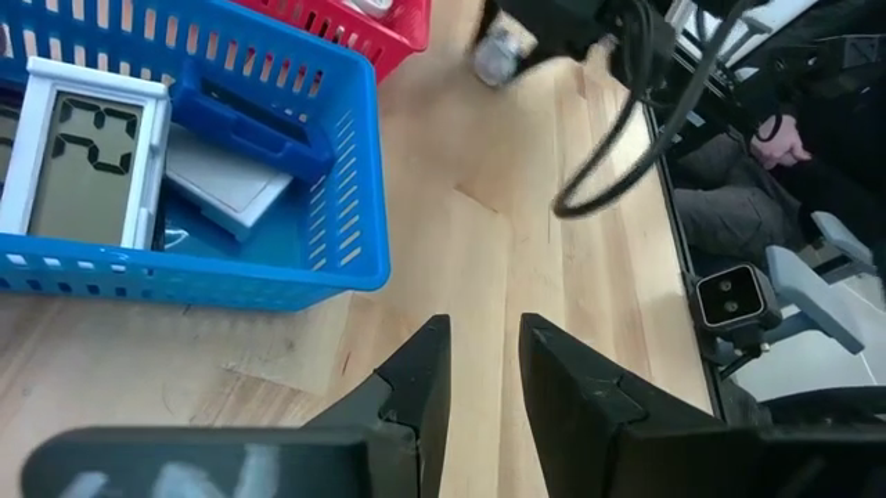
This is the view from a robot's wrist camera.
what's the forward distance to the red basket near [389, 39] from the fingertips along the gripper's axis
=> 0.153 metres.
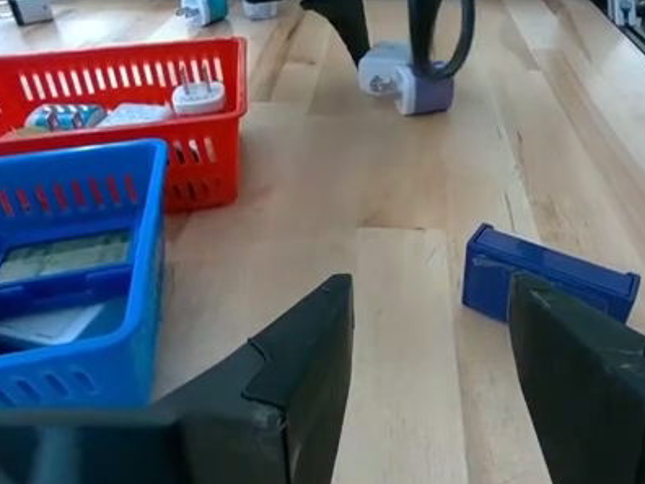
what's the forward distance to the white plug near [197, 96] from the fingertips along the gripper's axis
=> 0.213 metres.
